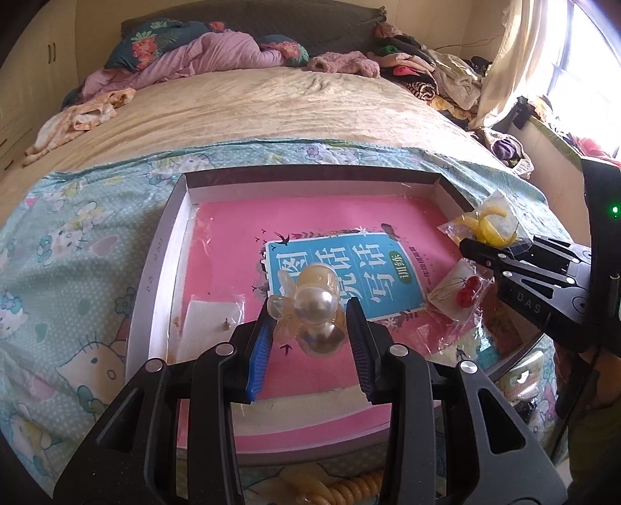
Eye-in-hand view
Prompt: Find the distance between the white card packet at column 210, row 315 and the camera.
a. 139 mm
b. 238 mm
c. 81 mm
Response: a. 139 mm

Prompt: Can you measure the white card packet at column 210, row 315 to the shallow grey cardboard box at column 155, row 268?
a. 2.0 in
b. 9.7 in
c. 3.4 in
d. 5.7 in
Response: a. 2.0 in

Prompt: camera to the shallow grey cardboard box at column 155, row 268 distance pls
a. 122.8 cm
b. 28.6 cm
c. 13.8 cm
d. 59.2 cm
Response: c. 13.8 cm

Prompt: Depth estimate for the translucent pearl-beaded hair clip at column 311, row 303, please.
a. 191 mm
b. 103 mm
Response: b. 103 mm

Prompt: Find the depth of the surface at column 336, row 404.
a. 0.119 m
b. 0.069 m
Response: a. 0.119 m

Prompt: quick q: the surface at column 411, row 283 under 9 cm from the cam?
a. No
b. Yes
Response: a. No

